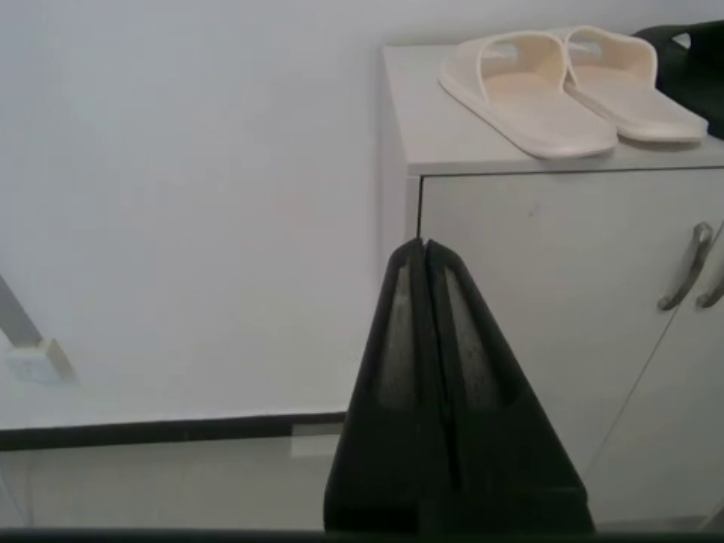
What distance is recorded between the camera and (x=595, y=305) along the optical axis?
13.64 inches

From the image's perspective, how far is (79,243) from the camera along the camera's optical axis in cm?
57.2

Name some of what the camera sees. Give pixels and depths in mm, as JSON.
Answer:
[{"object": "white cabinet", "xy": [552, 287], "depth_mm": 330}, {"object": "cream slippers", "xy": [566, 88], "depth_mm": 309}]

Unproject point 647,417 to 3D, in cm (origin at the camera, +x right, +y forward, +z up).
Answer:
(27.2, 45.4, -13.8)

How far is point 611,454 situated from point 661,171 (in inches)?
13.65

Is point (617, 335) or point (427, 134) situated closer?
point (427, 134)

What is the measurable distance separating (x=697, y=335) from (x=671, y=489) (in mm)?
305

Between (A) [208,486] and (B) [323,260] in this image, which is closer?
(B) [323,260]

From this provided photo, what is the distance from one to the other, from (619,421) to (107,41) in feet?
1.911

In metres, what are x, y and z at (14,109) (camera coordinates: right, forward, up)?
(-0.326, 0.476, 0.152)

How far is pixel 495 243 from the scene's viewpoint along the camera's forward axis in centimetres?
30.1

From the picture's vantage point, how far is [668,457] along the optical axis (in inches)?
20.19

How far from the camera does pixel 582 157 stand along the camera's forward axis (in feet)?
0.879

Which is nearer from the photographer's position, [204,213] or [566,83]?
[566,83]

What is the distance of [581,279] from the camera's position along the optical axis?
0.328m

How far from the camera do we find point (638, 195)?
28.6 centimetres

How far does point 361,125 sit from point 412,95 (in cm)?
17.2

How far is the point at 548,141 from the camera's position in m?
0.258
